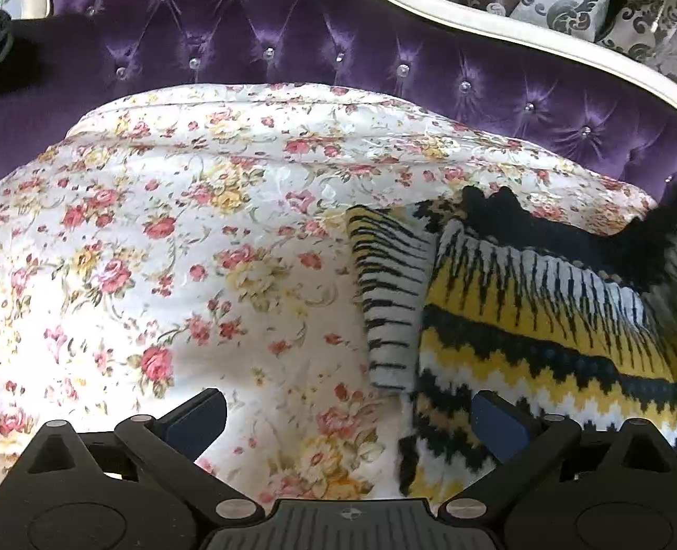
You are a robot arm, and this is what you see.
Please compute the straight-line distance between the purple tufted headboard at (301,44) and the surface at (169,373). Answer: Going straight from the purple tufted headboard at (301,44) to the surface at (169,373) covers 0.460 m.
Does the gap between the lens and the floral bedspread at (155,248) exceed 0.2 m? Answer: Yes.
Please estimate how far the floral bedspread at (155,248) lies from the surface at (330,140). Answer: The straight-line distance between the floral bedspread at (155,248) and the surface at (330,140) is 0.198 m.
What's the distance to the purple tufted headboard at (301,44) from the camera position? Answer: From where the picture was taken, the purple tufted headboard at (301,44) is about 0.465 m away.
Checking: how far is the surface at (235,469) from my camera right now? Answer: From the viewpoint of this photo, the surface at (235,469) is 0.169 m away.
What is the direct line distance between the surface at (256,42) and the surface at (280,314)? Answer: The estimated distance from the surface at (280,314) to the surface at (256,42) is 0.426 m.
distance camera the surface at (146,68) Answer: Seen from the camera, the surface at (146,68) lies at a depth of 0.432 m.
